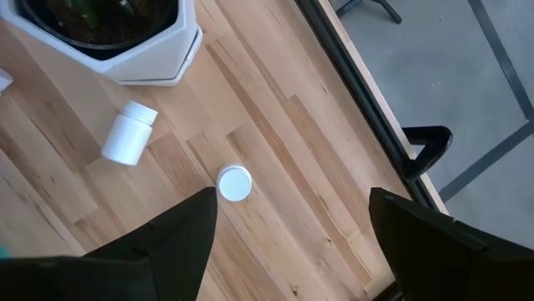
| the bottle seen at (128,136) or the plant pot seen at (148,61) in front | plant pot |
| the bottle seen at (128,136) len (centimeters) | 7 |
